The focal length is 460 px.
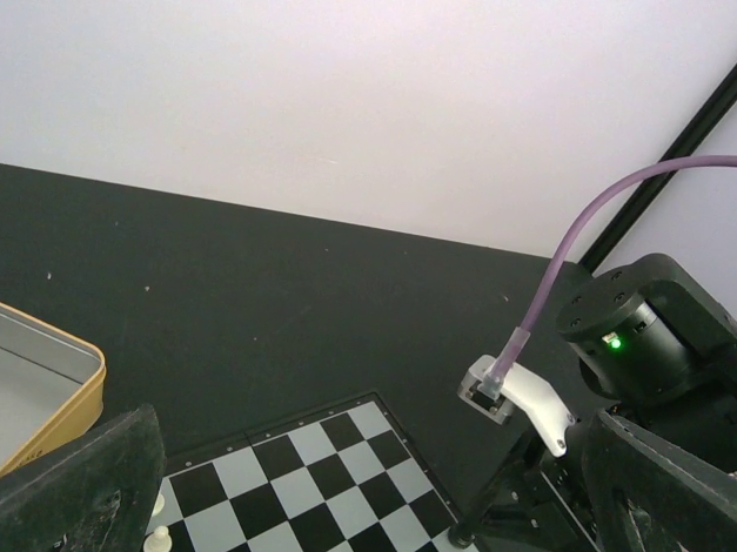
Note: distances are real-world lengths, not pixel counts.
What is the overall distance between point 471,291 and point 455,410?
24.8 cm

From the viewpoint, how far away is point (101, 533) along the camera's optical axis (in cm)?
8.0

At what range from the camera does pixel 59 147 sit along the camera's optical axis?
22.18 inches

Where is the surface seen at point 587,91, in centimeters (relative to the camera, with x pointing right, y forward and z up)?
(34.5, 72.3, 29.3)

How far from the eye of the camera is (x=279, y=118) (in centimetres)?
61.7

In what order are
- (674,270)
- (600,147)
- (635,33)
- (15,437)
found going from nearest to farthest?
(674,270) < (15,437) < (635,33) < (600,147)

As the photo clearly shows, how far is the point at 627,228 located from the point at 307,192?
65.9 cm

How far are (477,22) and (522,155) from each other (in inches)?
9.40

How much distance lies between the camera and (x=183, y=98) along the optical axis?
56.7 centimetres

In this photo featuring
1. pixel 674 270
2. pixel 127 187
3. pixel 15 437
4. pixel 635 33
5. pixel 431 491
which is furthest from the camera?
pixel 635 33

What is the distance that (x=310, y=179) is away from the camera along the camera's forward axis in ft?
2.261

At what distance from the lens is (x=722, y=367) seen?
8.68 inches

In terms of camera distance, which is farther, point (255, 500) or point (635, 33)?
point (635, 33)

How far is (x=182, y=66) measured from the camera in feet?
1.785

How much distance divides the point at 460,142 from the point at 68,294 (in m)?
0.561

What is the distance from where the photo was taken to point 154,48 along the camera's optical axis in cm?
52.5

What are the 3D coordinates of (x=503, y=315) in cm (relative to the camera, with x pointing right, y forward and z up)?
(20.1, 68.4, -5.9)

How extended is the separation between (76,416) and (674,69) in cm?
92.4

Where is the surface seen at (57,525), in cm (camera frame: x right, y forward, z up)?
(-4.5, 6.6, -3.6)

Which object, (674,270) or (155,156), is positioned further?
(155,156)

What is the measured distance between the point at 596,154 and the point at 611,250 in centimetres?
24.2

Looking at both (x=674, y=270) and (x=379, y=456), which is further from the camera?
(x=379, y=456)

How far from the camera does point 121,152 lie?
0.588 m
